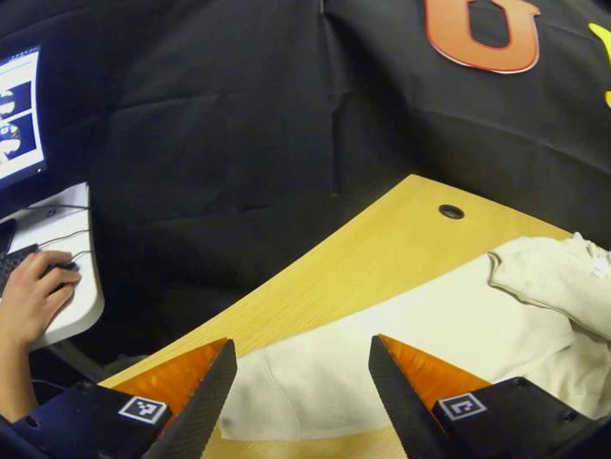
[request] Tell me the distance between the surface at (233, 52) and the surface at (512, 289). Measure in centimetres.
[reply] roughly 80.2 centimetres
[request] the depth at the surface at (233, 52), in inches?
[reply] roughly 21.5 inches
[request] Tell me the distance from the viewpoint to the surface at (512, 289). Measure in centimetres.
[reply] roughly 25.6 centimetres
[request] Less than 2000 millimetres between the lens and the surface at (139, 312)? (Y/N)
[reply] Y
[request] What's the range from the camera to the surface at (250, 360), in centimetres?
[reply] roughly 20.2 centimetres
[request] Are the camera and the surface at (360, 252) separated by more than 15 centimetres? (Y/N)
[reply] Y
